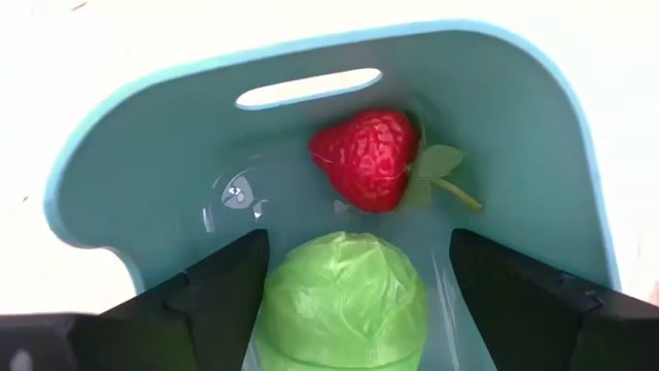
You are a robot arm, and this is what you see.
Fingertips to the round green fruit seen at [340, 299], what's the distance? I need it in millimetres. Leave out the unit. 28
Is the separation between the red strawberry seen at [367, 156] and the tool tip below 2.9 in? Yes.
